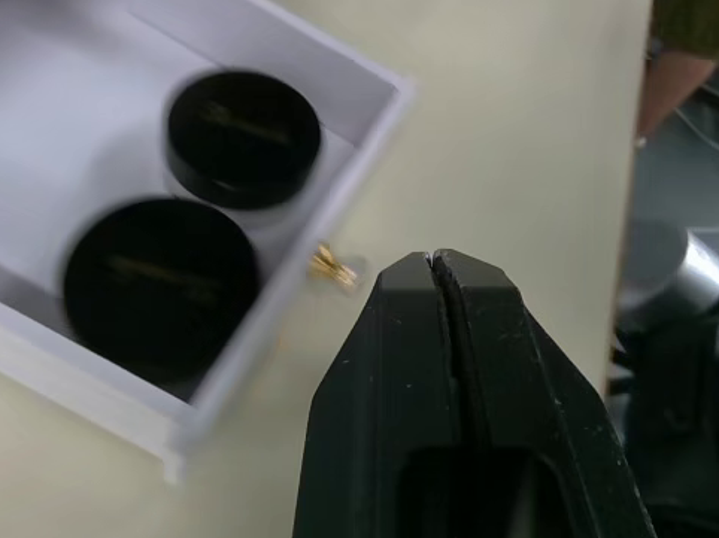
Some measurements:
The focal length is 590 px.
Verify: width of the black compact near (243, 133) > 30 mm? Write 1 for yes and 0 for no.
1
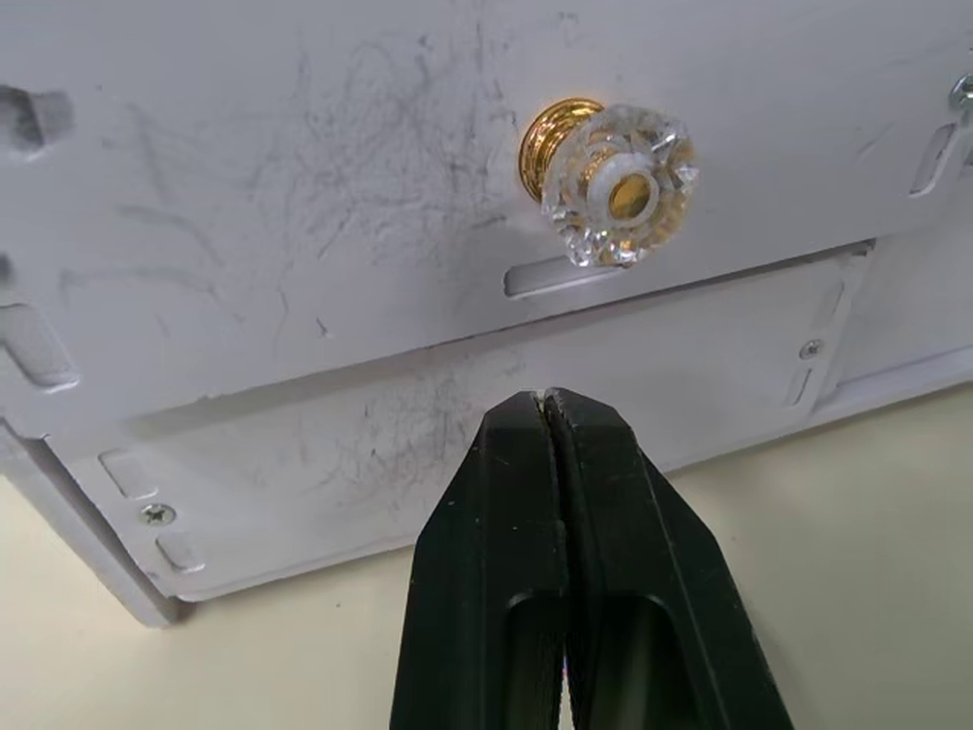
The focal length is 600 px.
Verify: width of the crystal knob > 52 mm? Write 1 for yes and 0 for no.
0
